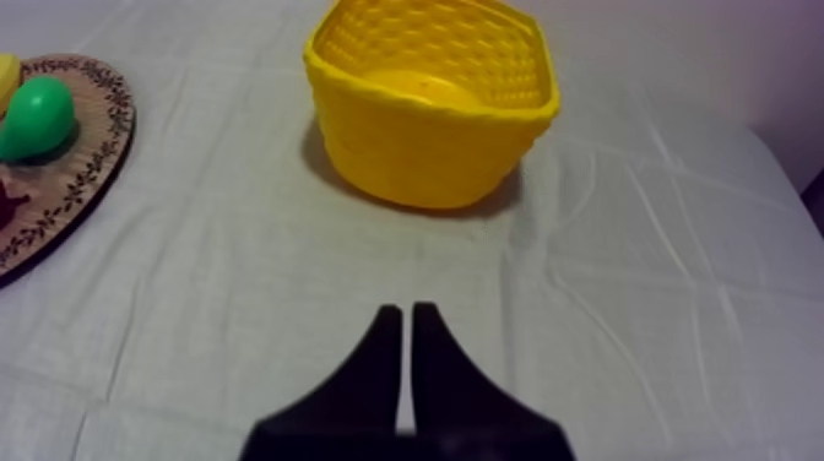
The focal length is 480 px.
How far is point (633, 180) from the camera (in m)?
0.458
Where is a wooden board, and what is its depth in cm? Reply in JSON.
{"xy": [64, 184], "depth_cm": 28.4}
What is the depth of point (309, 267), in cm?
30.5
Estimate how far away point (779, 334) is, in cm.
36.9
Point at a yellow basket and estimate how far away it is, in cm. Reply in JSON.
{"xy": [431, 71], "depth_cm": 47.6}
